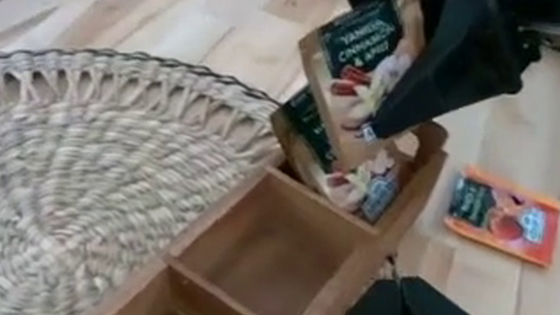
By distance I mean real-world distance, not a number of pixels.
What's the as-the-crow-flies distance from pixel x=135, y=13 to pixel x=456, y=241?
That's roughly 32.1 centimetres.
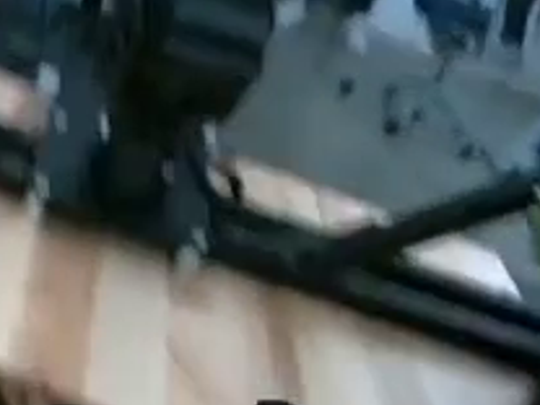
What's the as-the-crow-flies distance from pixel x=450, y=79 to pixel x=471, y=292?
That's roughly 362.0 centimetres.
